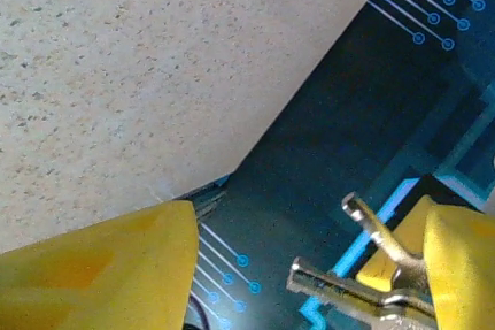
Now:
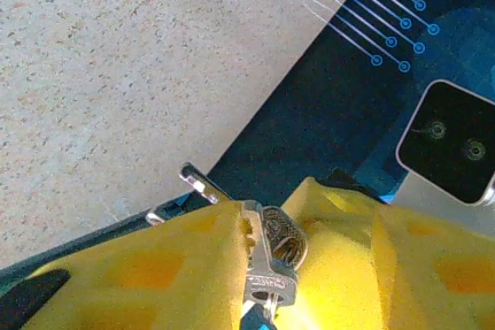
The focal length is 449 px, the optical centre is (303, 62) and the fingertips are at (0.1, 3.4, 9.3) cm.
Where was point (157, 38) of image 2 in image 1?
[204, 18]
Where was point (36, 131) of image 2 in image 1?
[85, 116]
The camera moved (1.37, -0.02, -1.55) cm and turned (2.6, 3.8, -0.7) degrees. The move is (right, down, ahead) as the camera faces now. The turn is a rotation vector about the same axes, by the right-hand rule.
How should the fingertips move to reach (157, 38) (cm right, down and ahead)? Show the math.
In image 1: (204, 18)
Lens distortion: small
Corrected for the turn = (204, 18) rotated by (-2.6, -3.8, 0.7) degrees = (173, 37)
Shift in x = 173 − 157 = 16 px
Pixels from centre = 173 − 303 = -130 px
Depth = (focal length × move right − pixels from centre × move ahead) ÷ shift = (449 × 1.37 − (-130) × (-1.55)) ÷ 16 = (615.13 − 201.5) ÷ 16 = 413.63 ÷ 16 = 25.9 cm
Right of the camera = (x − centre x) × depth ÷ focal length = (157 − 303) × 25.9 ÷ 449 = -8.4 cm
Down from the camera = (y − centre y) × depth ÷ focal length = (38 − 62) × 25.9 ÷ 449 = -1.4 cm
From the fingertips = (right, down, depth) − fingertips = (-8.4, -1.4, 25.9) − (0.1, 3.4, 9.3) = (-8.5, -4.8, 16.6) cm
Between the fingers? no
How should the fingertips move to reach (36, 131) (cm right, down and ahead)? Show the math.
In image 1: (85, 116)
Lens distortion: small
Corrected for the turn = (85, 116) rotated by (-2.6, -3.8, 0.7) degrees = (45, 136)
Shift in x = 45 − 36 = 9 px, too small to triangulate
Depth by eye ≈ 22.3 cm
Right of the camera ≈ -13.4 cm
Down from the camera ≈ 3.5 cm
From the fingertips = (right, down, depth) − fingertips = (-13.4, 3.5, 22.3) − (0.1, 3.4, 9.3) = (-13.5, 0.1, 13.0) cm
Between the fingers? no
